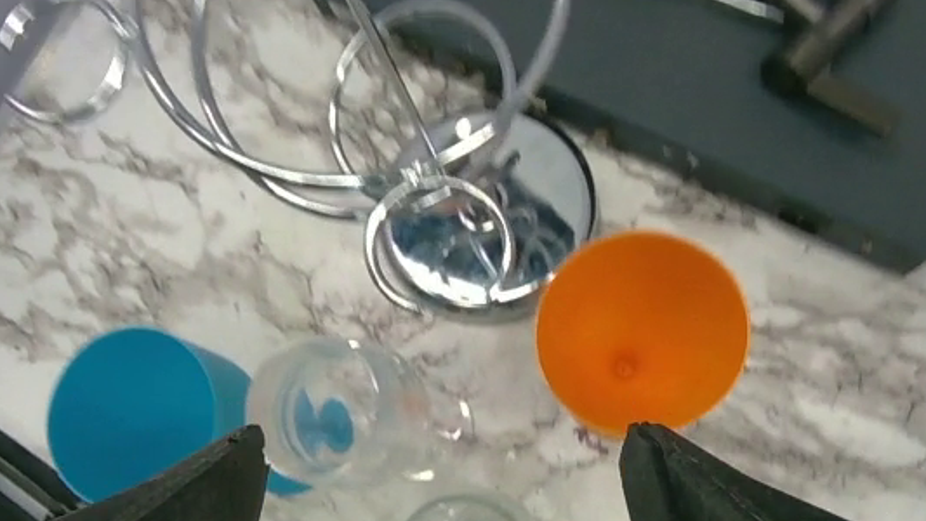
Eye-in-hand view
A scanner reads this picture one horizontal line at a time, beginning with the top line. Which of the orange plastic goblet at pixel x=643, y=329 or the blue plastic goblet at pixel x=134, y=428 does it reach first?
the orange plastic goblet
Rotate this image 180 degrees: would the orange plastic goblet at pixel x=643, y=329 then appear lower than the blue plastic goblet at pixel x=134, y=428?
yes
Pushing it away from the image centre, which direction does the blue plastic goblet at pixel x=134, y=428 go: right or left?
left
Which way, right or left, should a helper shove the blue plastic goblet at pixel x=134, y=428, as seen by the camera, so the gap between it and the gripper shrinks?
right
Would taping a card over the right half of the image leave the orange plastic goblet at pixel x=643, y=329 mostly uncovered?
no
